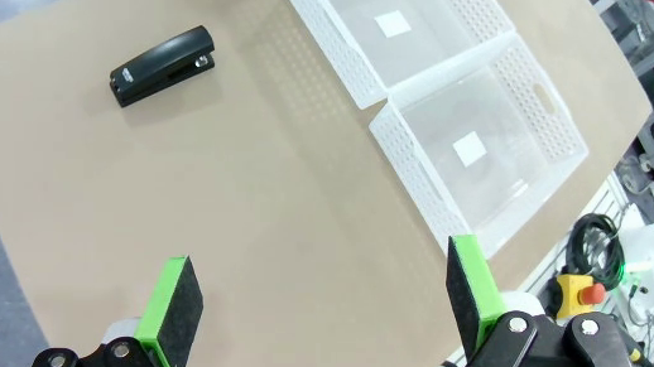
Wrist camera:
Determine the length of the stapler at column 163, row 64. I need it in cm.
I'd say 11.7cm.
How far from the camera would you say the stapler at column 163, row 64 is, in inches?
Somewhere near 18.1in.
